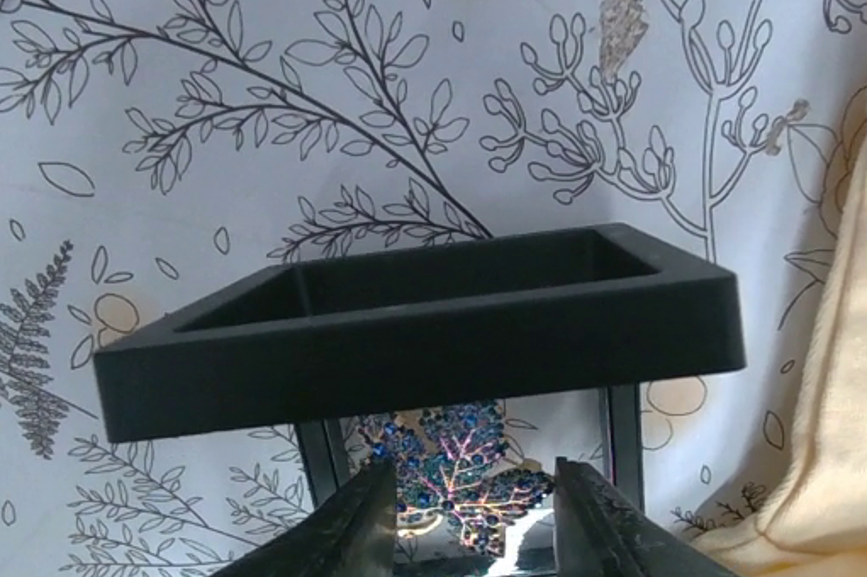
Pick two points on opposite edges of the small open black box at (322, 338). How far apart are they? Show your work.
Physical size ~ 7.0 cm
Edge pixels: (94, 365), (737, 291)
Size in pixels = sqrt((737 - 94)**2 + (365 - 291)**2) = 647 px
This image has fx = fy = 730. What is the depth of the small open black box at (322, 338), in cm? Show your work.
Distance = focal length * physical size / size in pixels = 730 * 7.0 / 647 = 7.9 cm
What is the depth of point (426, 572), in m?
0.161
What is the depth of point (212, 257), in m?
0.143
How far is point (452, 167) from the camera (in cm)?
13.7
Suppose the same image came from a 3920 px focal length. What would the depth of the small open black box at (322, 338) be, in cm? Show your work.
Distance = focal length * physical size / size in pixels = 3920 * 7.0 / 647 = 42.4 cm
